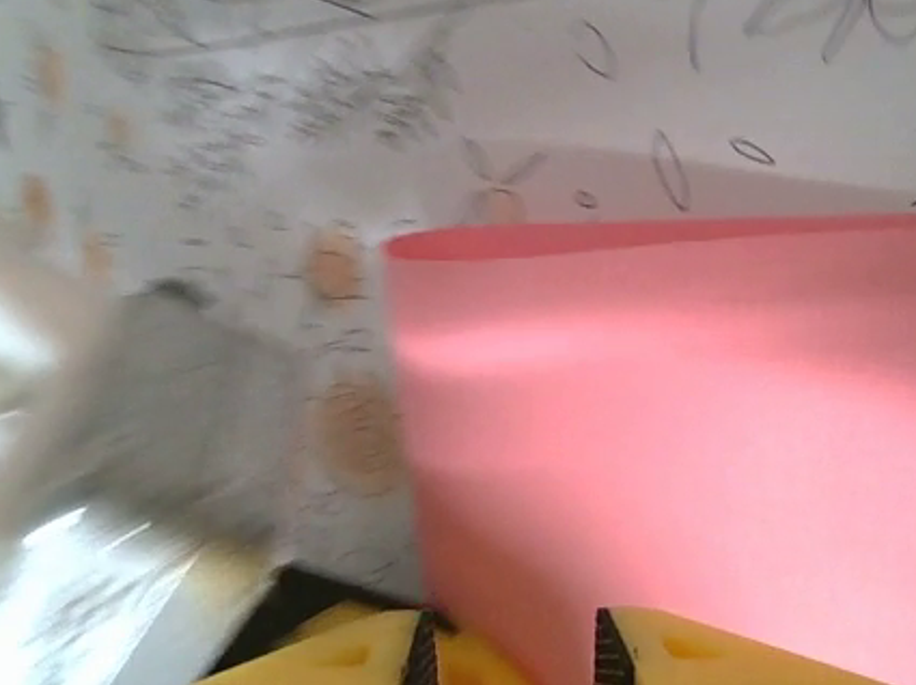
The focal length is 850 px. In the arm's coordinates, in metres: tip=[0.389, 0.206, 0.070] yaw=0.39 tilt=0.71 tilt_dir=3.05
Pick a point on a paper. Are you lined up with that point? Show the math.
Paper: pixel (673, 395)
Where the gripper would land if lowered straight down: (720, 506)
Error right in the picture ~ -0.008 m
Error up in the picture ~ 0.018 m
Picture right, in the arm's axes = (cos(yaw), sin(yaw)) = (cos(0.39), sin(0.39)) = (0.925, 0.380)
Picture up, in the arm's axes = (-sin(yaw), cos(yaw)) = (-0.380, 0.925)
Move = error right * picture right + error up * picture up = -0.008 * (0.925, 0.380) + 0.018 * (-0.380, 0.925) = (-0.014, 0.014) m
Goal = tip + move = (0.389, 0.206) + (-0.014, 0.014) = (0.375, 0.220) m
Length of the move = sqrt((-0.014)**2 + 0.014**2) = 0.01980 m
Lined up (within 0.02 m)? 0.01980 < 0.02, so yes
